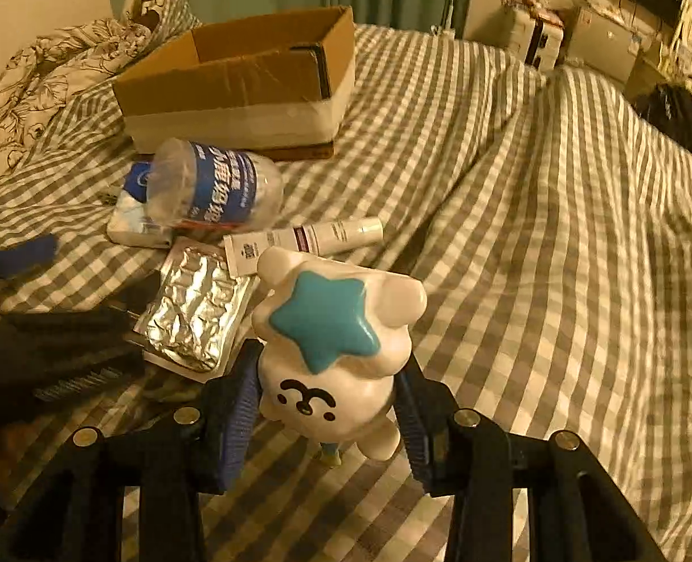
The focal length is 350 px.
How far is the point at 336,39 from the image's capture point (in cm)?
25.7

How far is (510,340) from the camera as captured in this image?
0.506 ft

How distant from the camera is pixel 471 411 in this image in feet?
0.262

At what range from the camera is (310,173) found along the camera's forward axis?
297 mm

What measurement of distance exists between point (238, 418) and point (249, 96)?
10.33 inches

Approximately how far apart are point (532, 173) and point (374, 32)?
0.459 meters

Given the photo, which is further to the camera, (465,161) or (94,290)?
(465,161)

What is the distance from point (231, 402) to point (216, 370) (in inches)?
5.53

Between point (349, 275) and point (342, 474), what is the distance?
0.088 metres

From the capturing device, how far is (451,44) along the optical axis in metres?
0.489

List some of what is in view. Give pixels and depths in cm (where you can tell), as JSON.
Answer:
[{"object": "open cardboard box", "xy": [242, 88], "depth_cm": 24.9}, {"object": "white tube", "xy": [304, 239], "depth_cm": 24.7}, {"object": "clear plastic bottle", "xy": [213, 191]}, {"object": "foil blister pack", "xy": [196, 310], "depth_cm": 21.7}]

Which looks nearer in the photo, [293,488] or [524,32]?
[293,488]

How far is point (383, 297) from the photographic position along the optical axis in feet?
0.302

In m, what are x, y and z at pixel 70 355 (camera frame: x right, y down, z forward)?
(-0.103, 0.030, 0.100)

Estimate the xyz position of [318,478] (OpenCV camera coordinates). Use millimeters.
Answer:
(-10, 82, 129)

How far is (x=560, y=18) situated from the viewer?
3.906ft

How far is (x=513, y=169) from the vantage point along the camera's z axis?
29.6cm

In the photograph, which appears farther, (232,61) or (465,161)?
(465,161)
